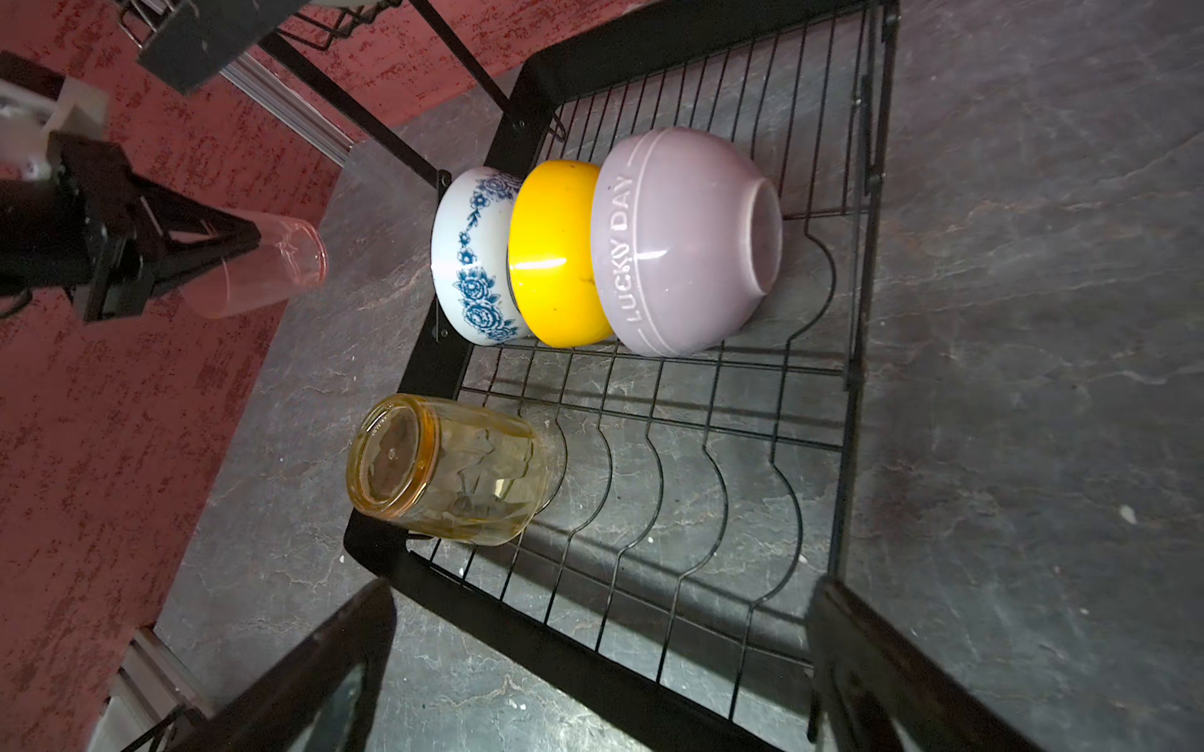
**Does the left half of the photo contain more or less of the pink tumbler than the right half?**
more

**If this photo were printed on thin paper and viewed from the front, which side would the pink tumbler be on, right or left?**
left

